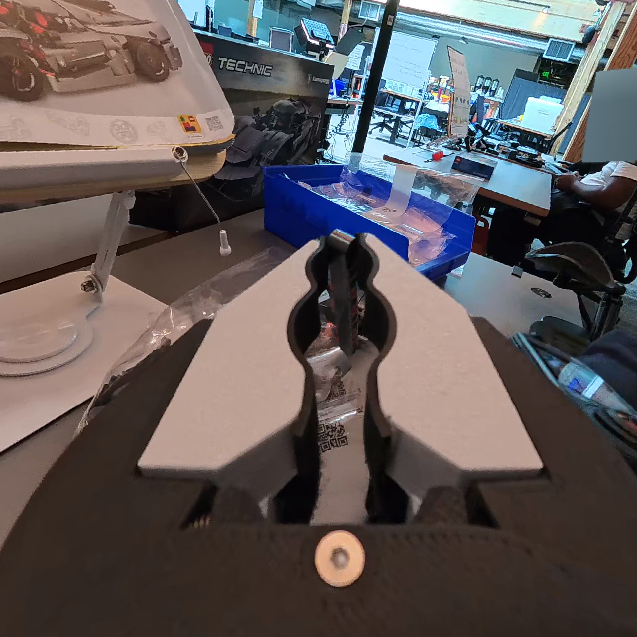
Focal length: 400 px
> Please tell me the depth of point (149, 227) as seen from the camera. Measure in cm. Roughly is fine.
Approx. 59 cm
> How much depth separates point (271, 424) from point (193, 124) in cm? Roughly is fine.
Approx. 26 cm
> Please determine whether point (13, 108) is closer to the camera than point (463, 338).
No
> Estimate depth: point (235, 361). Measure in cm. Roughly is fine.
Approx. 9 cm
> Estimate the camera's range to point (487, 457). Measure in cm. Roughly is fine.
Approx. 7 cm
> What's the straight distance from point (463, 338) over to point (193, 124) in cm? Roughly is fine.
Approx. 33 cm
